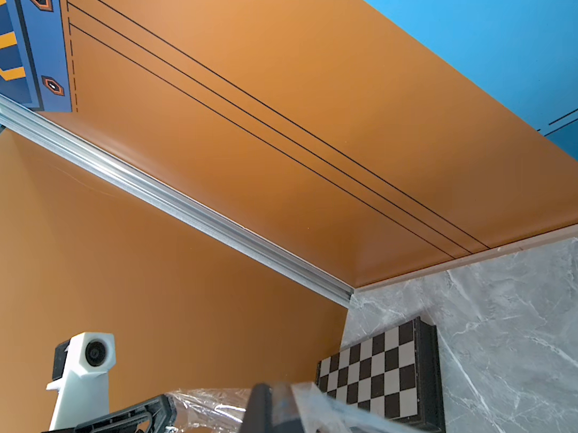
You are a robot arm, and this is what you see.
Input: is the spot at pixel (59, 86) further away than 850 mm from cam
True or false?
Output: False
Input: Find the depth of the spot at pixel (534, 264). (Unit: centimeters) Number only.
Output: 54.4
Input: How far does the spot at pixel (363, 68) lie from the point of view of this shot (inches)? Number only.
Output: 17.1
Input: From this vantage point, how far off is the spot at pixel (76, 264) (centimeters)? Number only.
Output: 73.3
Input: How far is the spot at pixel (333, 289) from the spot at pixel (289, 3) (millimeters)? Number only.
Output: 696
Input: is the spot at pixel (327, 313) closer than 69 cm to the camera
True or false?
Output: False
